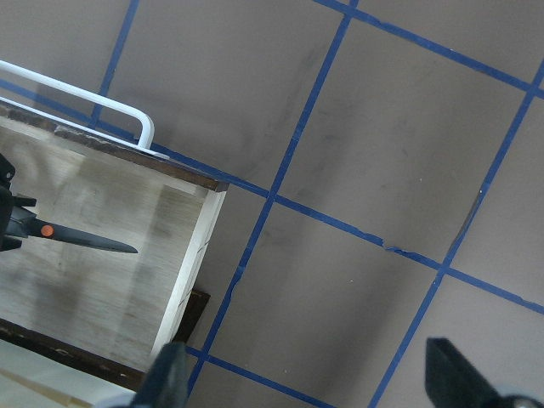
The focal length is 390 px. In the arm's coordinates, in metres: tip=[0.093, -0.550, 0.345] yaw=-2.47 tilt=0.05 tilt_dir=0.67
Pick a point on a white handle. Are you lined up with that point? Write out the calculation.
White handle: at (148, 127)
Spot straight below the gripper: (298, 224)
Gap right in the picture: about -0.133 m
Gap up in the picture: about 0.111 m
Picture right, in the arm's axes = (cos(yaw), sin(yaw)) = (cos(-2.47), sin(-2.47)) = (-0.783, -0.622)
Picture up, in the arm's axes = (-sin(yaw), cos(yaw)) = (0.622, -0.783)
Move = gap right * picture right + gap up * picture up = -0.133 * (-0.783, -0.622) + 0.111 * (0.622, -0.783) = (0.173, -0.004) m
New position = tip + move = (0.093, -0.550) + (0.173, -0.004) = (0.266, -0.554) m
Distance to move = sqrt(0.173^2 + (-0.004)^2) = 0.173 m
Lined up (within 0.02 m)? 0.173 >= 0.02, so no
